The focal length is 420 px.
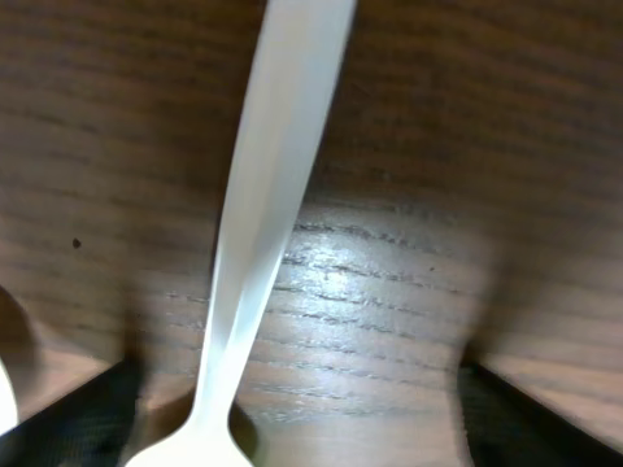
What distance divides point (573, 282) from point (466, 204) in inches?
1.17

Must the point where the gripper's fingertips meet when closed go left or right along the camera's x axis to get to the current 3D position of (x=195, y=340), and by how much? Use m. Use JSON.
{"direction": "left", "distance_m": 0.019}

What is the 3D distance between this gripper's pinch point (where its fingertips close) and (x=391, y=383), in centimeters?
2.3

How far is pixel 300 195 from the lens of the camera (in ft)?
0.220

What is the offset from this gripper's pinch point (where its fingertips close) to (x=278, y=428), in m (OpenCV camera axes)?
(-0.004, 0.016, 0.012)

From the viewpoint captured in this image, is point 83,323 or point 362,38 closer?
point 362,38

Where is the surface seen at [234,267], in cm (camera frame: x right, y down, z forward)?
(-1.4, 0.6, 7.5)

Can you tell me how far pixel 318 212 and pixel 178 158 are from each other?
2.4cm

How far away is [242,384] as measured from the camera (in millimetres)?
96

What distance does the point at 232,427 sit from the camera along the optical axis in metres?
0.106

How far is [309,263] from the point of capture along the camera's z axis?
76 mm

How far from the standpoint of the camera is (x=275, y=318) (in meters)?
0.084

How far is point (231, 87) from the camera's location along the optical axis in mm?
58

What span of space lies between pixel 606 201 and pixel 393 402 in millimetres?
62

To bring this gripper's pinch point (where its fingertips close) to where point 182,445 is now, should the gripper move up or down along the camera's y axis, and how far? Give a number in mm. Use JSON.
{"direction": "down", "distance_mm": 19}

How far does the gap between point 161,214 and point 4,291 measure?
38mm

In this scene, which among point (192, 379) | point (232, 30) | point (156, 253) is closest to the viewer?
point (232, 30)

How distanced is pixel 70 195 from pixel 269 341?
1.84 inches

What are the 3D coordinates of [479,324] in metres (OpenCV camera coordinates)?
(0.034, 0.019, 0.087)

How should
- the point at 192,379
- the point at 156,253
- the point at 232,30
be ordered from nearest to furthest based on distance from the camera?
the point at 232,30
the point at 156,253
the point at 192,379

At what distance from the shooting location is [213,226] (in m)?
0.071

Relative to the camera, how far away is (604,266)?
0.079 metres

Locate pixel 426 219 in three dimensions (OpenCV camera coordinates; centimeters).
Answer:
(1.9, -0.2, 7.1)

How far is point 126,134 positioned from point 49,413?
0.046 meters

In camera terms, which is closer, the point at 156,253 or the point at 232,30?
the point at 232,30

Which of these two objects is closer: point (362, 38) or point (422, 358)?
point (362, 38)

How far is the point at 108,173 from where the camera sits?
64 millimetres
